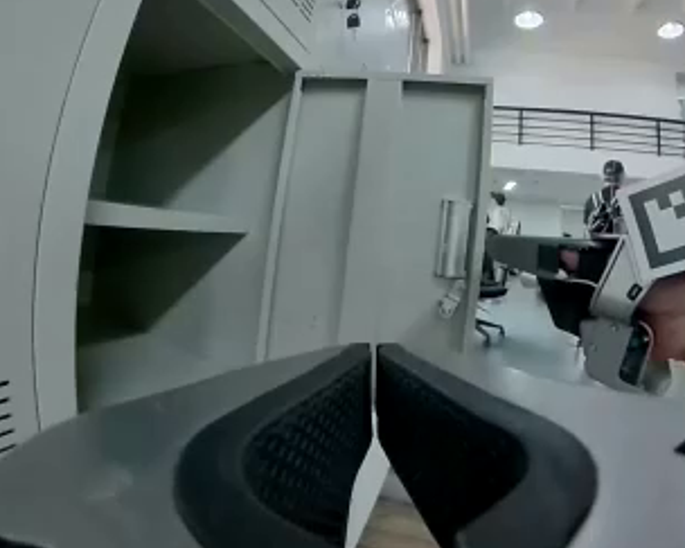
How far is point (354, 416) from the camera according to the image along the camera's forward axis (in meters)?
0.108

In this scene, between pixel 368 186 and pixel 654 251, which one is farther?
pixel 368 186

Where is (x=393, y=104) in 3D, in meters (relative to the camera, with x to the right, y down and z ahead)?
(0.062, -0.207, 0.381)

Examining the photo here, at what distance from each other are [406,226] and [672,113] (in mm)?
7443

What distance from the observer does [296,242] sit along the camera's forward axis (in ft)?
1.427

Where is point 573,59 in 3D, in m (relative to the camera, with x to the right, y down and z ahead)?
(4.224, -3.640, 4.520)

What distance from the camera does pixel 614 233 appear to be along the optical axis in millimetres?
205

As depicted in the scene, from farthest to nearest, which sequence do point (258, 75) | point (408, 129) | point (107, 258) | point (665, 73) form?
point (665, 73) > point (107, 258) > point (258, 75) > point (408, 129)

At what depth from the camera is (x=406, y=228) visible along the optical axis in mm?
404

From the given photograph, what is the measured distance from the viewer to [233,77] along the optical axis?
1.472ft

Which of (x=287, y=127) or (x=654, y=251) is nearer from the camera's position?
(x=654, y=251)

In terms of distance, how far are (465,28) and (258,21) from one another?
21.932 feet

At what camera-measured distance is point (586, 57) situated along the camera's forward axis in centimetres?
437.3

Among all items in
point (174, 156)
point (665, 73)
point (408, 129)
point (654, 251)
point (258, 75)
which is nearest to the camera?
point (654, 251)

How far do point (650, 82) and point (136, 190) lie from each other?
760.2 cm

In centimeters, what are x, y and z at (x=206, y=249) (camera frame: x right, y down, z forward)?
(-19.7, -3.0, 48.1)

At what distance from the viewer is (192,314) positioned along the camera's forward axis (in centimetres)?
49.7

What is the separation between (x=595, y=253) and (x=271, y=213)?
36.2 centimetres

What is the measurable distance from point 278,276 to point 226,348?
0.434 feet

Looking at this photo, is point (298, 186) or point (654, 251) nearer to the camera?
point (654, 251)

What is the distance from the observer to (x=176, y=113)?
1.622 feet

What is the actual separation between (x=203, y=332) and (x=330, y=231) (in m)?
0.241

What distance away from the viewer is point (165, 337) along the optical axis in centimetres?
52.1
